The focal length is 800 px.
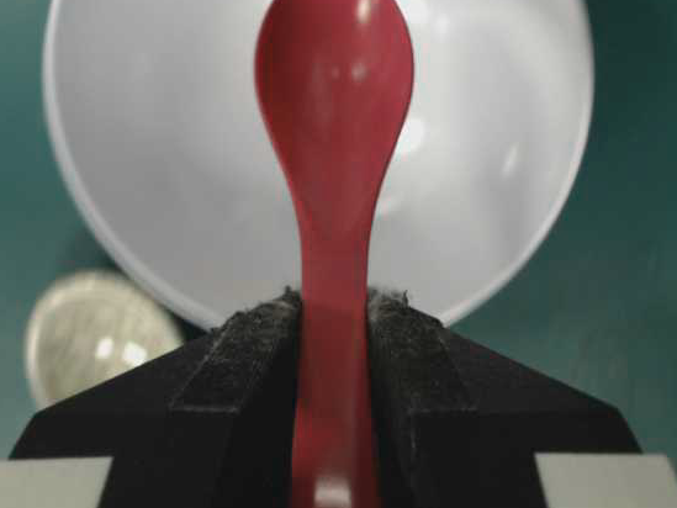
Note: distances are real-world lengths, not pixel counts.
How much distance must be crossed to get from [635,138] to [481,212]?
0.216 ft

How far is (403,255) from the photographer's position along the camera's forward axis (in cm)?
25.5

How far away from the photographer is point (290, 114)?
169mm

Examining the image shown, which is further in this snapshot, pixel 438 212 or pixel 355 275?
pixel 438 212

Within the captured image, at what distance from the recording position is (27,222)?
31.9 cm

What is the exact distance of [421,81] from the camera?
0.265 meters

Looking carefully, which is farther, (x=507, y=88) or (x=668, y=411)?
(x=668, y=411)

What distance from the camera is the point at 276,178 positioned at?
273 mm

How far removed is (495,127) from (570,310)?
79mm

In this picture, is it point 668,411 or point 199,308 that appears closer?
point 199,308

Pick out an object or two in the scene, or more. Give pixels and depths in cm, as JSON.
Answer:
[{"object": "bowl", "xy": [500, 149], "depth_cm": 24.7}, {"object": "spoon", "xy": [333, 88], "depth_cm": 16.8}]

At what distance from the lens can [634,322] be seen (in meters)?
0.286

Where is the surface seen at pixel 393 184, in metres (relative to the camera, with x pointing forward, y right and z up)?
(0.270, 0.019, 0.023)

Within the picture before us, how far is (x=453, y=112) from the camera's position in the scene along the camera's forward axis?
0.263 metres

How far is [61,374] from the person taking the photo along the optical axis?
311 millimetres

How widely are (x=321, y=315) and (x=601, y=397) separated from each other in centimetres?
17.9

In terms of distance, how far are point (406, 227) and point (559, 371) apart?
0.286 feet

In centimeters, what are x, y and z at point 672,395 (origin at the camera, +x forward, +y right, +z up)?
(29.1, 12.2, -5.2)
